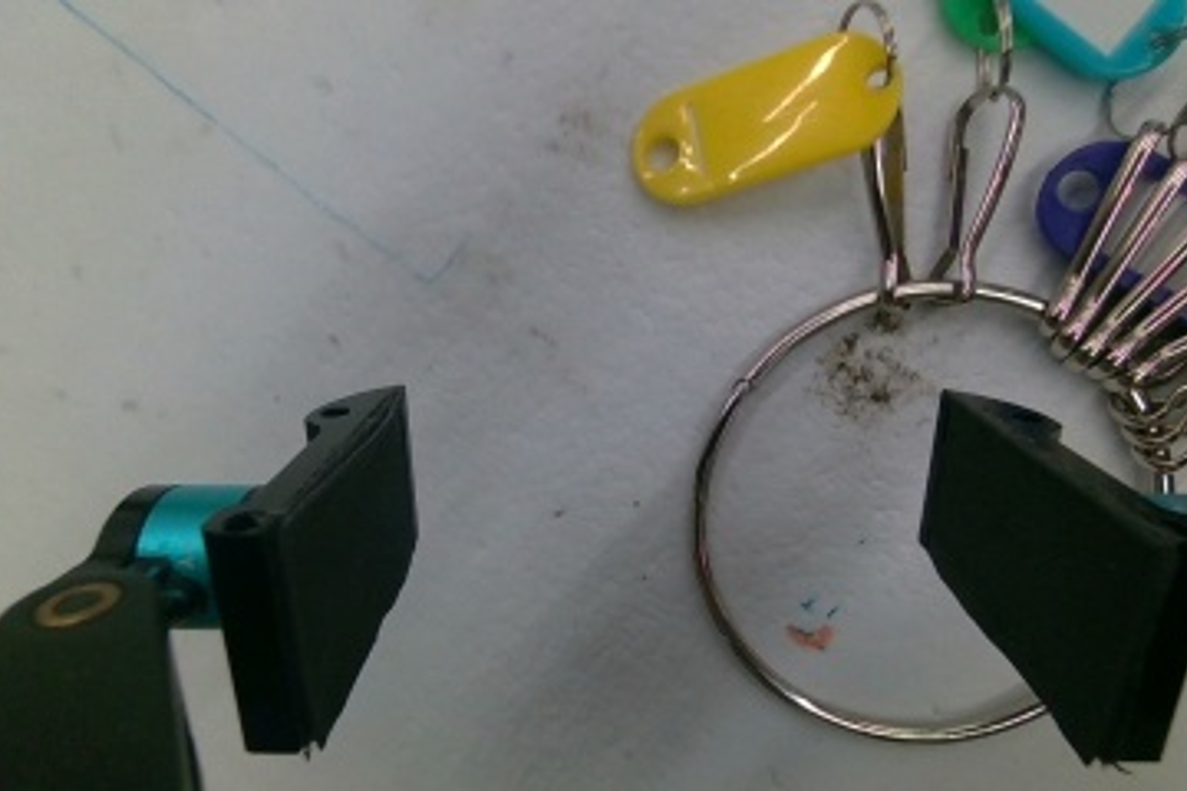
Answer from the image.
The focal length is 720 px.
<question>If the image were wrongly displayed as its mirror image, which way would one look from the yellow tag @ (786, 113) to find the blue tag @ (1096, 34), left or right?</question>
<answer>left</answer>
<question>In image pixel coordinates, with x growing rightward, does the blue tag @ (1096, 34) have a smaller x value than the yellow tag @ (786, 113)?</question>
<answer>no</answer>
